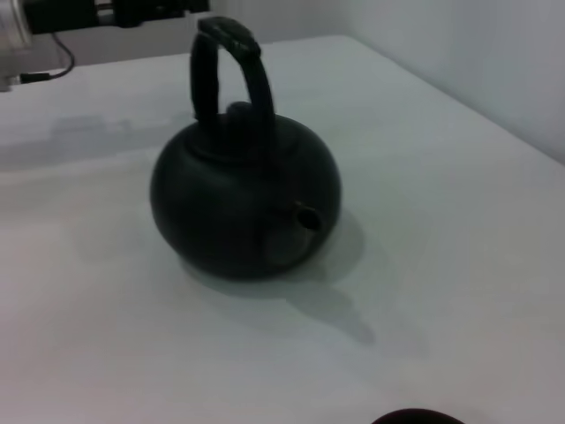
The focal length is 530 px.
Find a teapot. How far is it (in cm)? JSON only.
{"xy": [244, 199], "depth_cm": 31.4}
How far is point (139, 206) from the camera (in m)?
0.439
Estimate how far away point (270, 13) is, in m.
1.010
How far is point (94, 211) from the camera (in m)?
0.434
